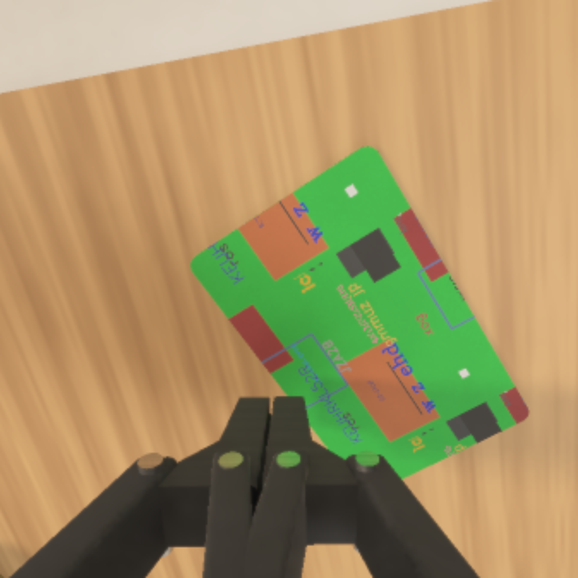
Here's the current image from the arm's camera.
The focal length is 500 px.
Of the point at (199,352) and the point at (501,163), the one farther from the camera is the point at (199,352).
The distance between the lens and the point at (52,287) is 133 millimeters.
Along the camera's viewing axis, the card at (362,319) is 126 millimeters out.
